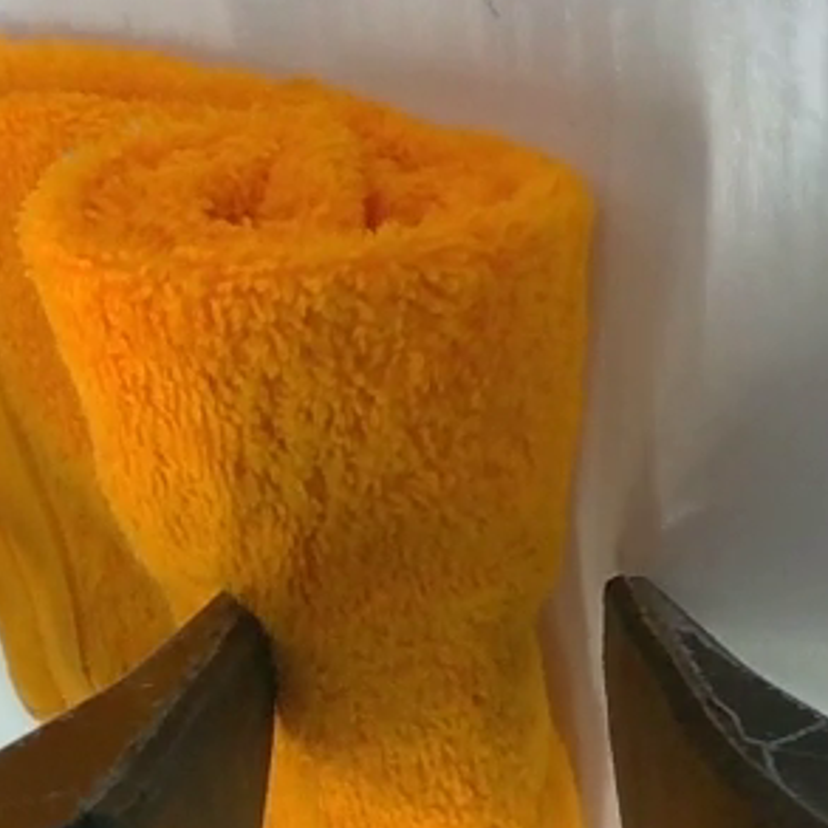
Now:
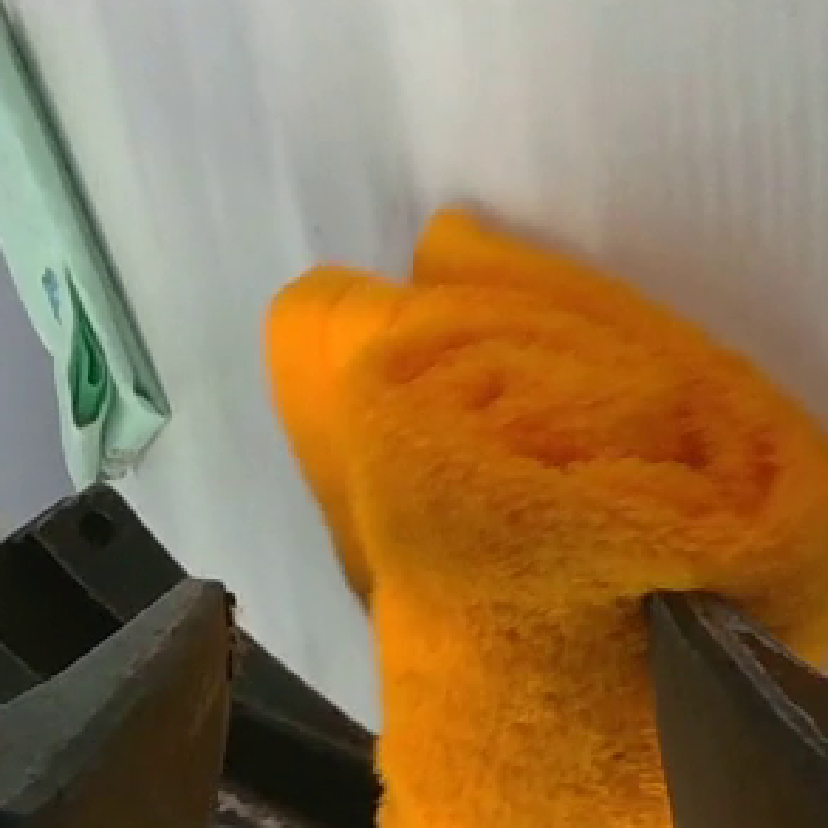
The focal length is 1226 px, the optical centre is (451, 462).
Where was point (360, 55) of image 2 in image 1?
out of view
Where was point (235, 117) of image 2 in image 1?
out of view
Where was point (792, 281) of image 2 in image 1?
[298, 66]
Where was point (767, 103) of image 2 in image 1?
out of view
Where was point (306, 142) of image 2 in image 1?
out of view
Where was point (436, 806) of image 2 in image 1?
moved
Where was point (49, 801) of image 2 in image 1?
on the gripper
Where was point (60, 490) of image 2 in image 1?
out of view
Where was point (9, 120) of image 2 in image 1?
out of view
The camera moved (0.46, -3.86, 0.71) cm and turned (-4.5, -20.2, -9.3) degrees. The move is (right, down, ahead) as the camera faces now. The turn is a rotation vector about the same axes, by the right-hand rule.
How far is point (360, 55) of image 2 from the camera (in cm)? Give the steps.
Same point in image 1: out of view, so can't triangulate
Estimated depth ≈ 21.1 cm
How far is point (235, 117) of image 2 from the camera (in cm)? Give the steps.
Same point in image 1: out of view, so can't triangulate
Estimated depth ≈ 27.9 cm
